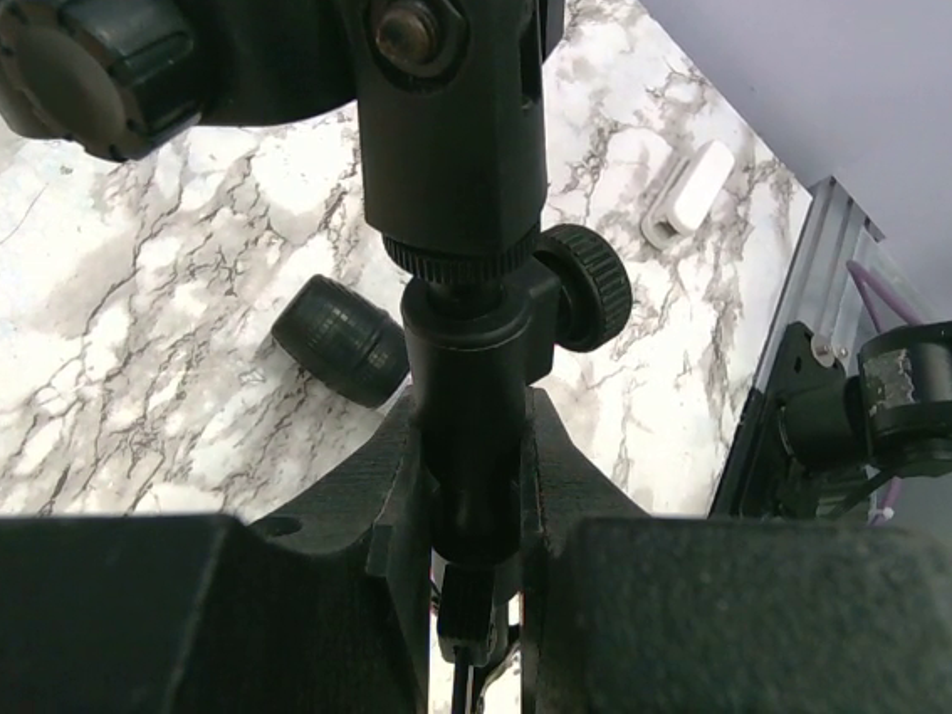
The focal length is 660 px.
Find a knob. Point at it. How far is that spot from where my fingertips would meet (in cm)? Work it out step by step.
Where the fingertips would meet: at (481, 402), depth ≈ 14.9 cm
Knob: at (99, 49), depth ≈ 6.0 cm
Ahead = object depth − fingertip depth = 6.0 − 14.9 = -8.9 cm
Right of the fingertips ≈ -3.1 cm
Down from the fingertips ≈ -4.4 cm
Total distance = √(ahead² + right² + down²) = √((-8.9)² + (-3.1)² + (-4.4)²) = 10.4 cm
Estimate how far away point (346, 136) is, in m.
0.382
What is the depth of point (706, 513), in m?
0.437
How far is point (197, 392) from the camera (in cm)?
29.4
